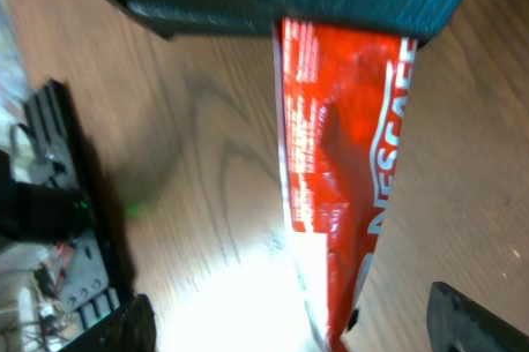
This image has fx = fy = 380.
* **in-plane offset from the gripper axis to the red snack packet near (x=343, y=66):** right 0.5 inches / up 2.4 inches
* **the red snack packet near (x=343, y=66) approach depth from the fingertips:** 0.4 inches
